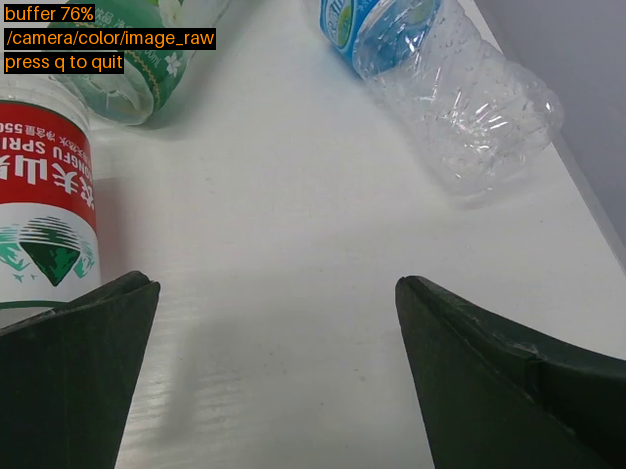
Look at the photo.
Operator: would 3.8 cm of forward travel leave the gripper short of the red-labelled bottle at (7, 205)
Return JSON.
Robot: {"estimate": false}
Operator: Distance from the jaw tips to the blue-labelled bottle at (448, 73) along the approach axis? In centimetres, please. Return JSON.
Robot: {"estimate_cm": 13.4}
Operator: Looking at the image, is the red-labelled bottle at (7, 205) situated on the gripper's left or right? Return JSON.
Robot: {"estimate": "left"}
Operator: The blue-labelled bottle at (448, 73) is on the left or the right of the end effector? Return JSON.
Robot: {"estimate": "right"}
